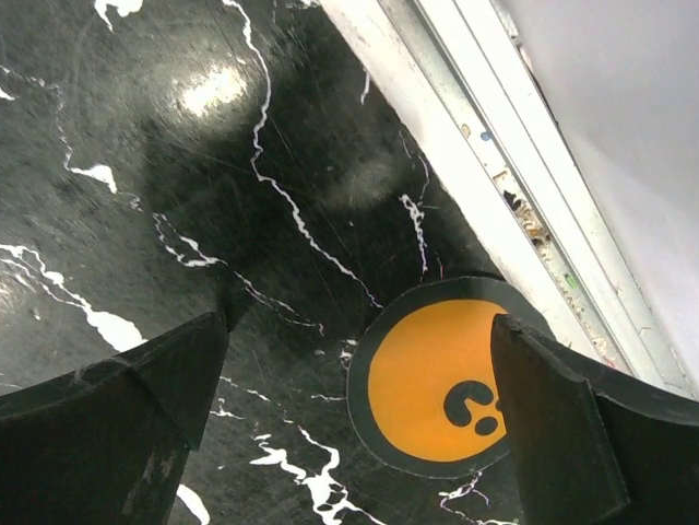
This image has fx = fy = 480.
| measured depth of pixel 573,67 | 13.9 cm |
| lens-to-pixel 83,23 distance | 12.0 cm |
| pixel 328,496 or pixel 51,375 nearer camera | pixel 51,375 |
| pixel 388,172 camera depth | 14.3 cm |
| pixel 511,84 depth from viewpoint | 15.0 cm |
| pixel 83,23 to pixel 573,67 dist | 13.4 cm |
| camera range to pixel 282,173 | 14.0 cm |
